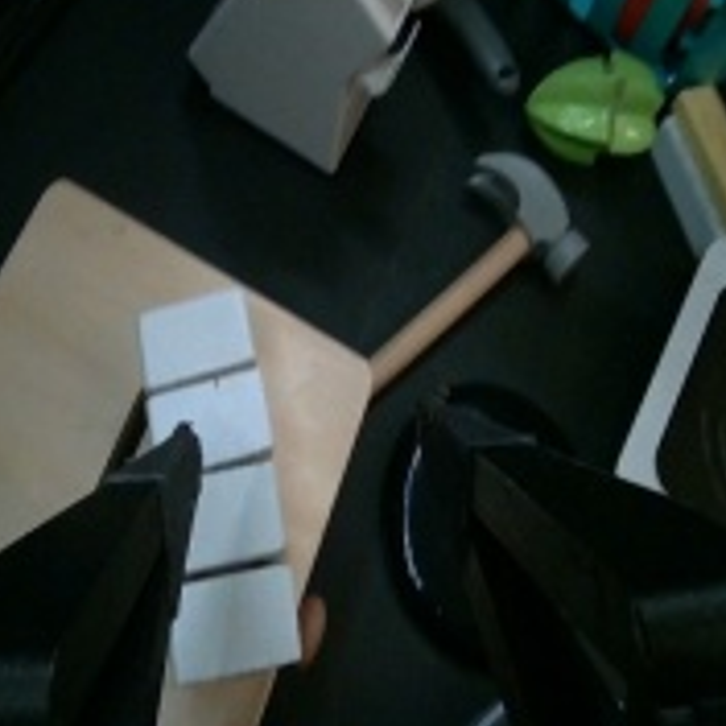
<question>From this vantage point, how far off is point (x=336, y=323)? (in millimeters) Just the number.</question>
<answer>366</answer>
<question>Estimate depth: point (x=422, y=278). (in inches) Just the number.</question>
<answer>15.0</answer>
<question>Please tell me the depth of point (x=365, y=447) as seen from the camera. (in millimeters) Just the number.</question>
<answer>349</answer>
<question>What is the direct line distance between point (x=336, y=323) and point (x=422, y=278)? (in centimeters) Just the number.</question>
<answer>5.6</answer>
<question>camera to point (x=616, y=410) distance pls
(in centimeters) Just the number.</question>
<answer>37.0</answer>
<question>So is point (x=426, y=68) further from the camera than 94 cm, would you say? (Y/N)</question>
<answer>N.</answer>
